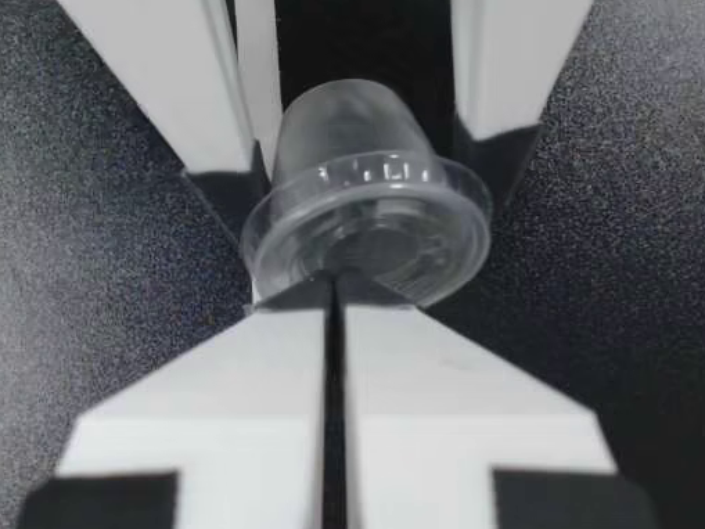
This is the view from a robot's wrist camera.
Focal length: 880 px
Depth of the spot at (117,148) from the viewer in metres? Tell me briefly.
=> 0.192m, roughly.
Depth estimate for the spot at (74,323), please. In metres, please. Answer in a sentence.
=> That's 0.184m.
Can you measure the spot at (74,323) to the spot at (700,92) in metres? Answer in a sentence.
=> It comes to 0.142m.
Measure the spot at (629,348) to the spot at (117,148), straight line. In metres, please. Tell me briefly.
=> Approximately 0.117m.
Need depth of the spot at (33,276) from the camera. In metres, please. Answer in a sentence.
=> The spot at (33,276) sits about 0.186m away.
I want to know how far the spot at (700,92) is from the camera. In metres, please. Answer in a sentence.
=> The spot at (700,92) sits about 0.193m away.
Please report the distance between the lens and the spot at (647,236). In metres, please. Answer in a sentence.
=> The camera is 0.187m from the spot at (647,236).
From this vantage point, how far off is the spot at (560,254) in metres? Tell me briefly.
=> Maybe 0.186m.
